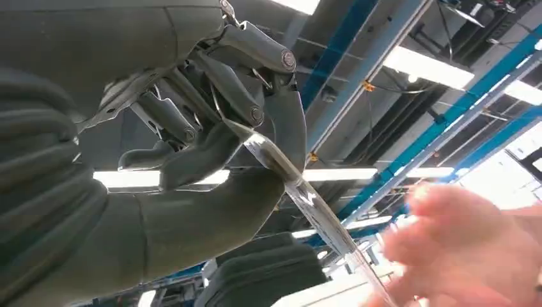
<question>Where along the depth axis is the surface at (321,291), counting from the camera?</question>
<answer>~346 mm</answer>
